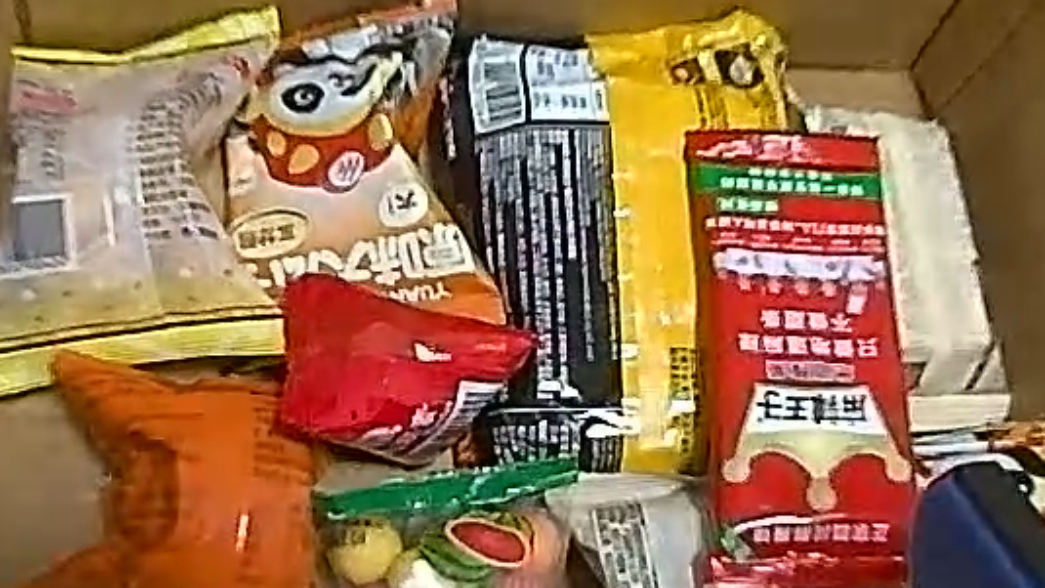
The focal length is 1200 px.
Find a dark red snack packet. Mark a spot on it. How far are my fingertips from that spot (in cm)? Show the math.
Where the fingertips would meet: pixel (426, 442), depth ≈ 13.1 cm
Dark red snack packet: pixel (383, 374), depth ≈ 29.5 cm
Ahead = object depth - fingertip depth = 29.5 - 13.1 = 16.4 cm
Right of the fingertips ≈ -1.1 cm
Down from the fingertips ≈ 2.6 cm
Straight-line distance = sqrt(ahead^2 + right^2 + down^2) = sqrt(16.4^2 + (-1.1)^2 + 2.6^2) = 16.6 cm
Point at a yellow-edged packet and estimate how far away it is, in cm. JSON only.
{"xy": [112, 233], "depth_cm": 30.4}
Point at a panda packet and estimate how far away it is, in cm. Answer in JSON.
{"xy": [329, 188], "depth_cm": 34.0}
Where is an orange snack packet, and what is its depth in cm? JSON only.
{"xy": [200, 577], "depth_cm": 26.9}
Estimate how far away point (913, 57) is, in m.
0.419
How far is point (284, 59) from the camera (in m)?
0.373
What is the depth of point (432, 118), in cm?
37.7
